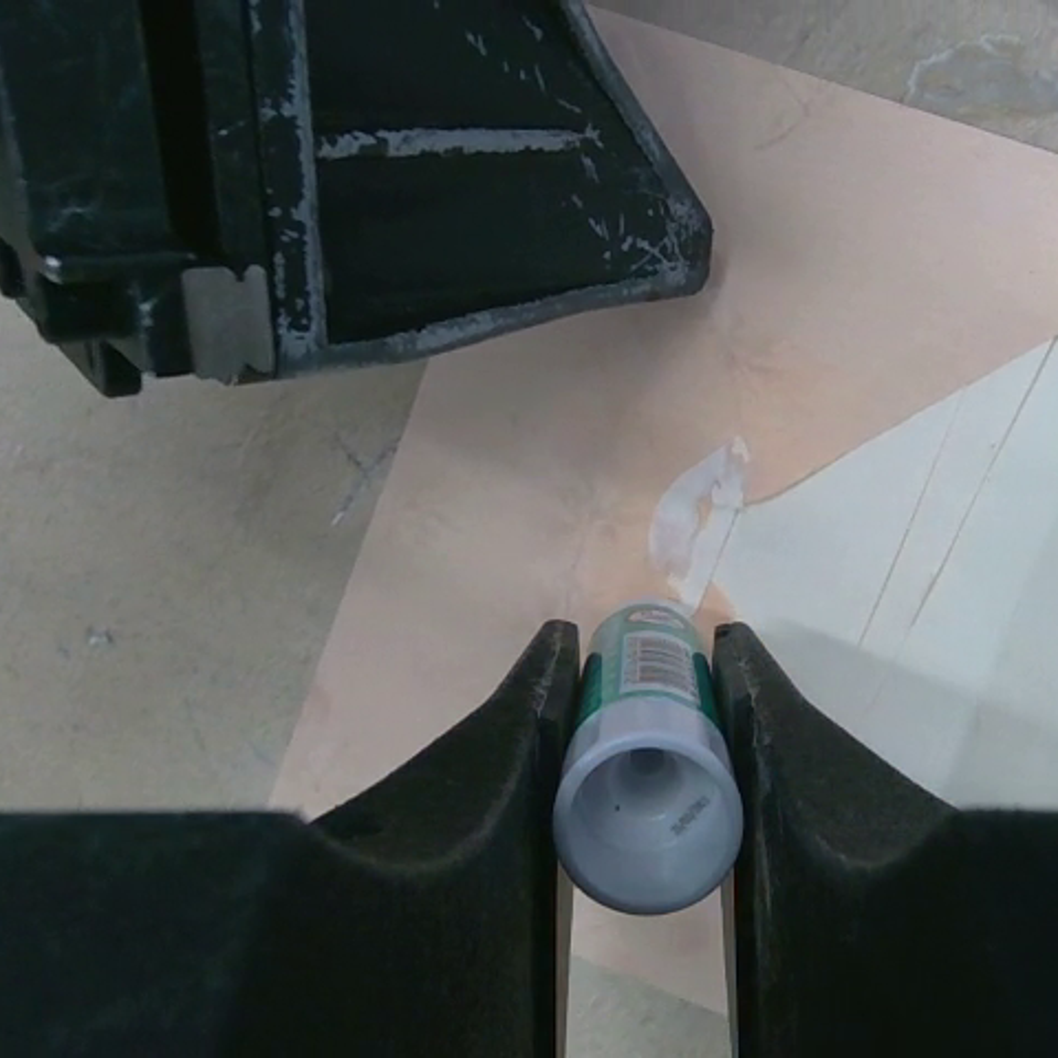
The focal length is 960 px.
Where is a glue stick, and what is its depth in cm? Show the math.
Position in the image: (651, 810)
Edges: (565, 757), (728, 757)
Size in pixels = 728 - 565 = 163 px
Actual size: about 1.7 cm
Depth = focal length * actual size / size in pixels = 960 * 1.7 / 163 = 10.0 cm
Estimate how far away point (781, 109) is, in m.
0.164
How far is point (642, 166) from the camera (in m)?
0.141
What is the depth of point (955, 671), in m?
0.164
